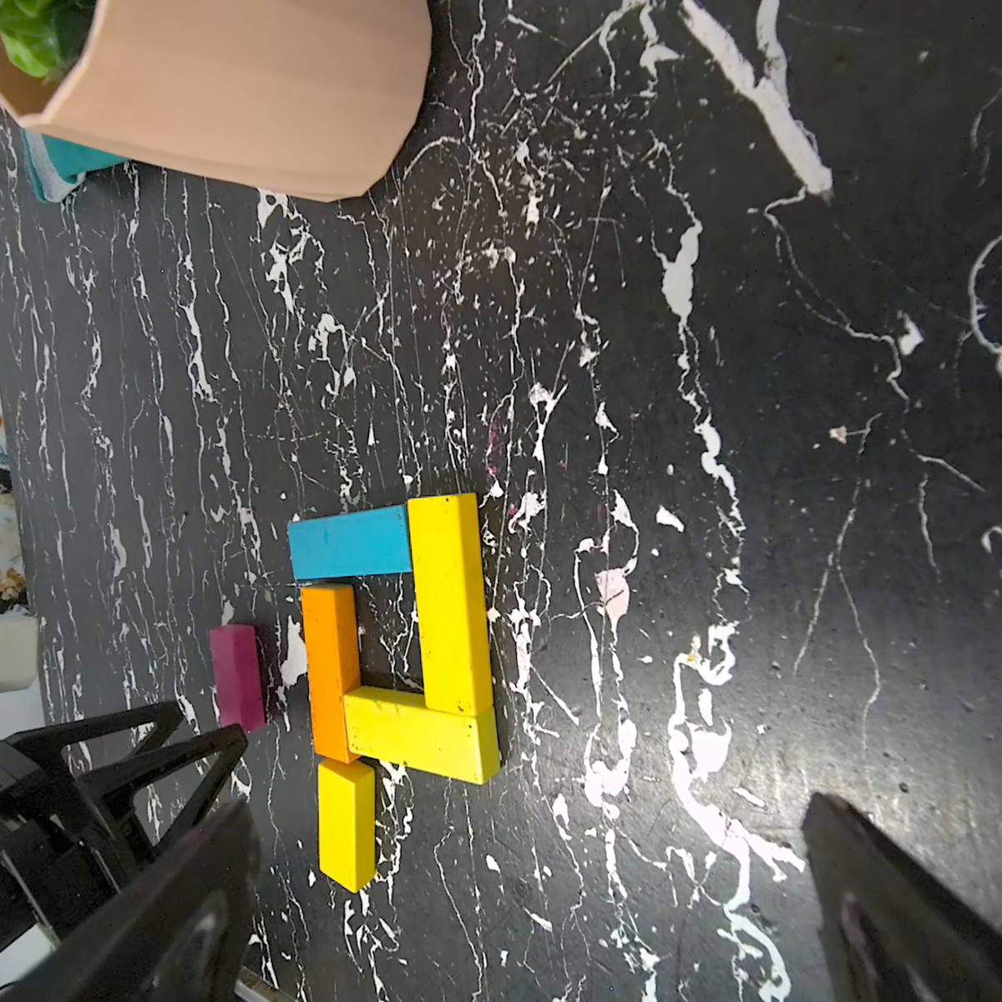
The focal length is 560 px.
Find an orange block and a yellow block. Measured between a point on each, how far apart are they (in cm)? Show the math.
Orange block: pixel (329, 599), depth ≈ 29.2 cm
Yellow block: pixel (423, 739), depth ≈ 26.1 cm
Difference across the image ≈ 7.9 cm
Depth difference = 29.2 − 26.1 = 3.1 cm
Straight-line distance = √(difference across the image² + depth difference²) = √(7.9² + 3.1²) = 8.5 cm
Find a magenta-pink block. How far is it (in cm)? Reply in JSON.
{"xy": [235, 652], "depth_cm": 34.6}
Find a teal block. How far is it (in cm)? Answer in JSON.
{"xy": [356, 544], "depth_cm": 27.6}
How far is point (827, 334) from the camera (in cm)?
17.2
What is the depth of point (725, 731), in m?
0.199
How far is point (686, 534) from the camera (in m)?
0.201
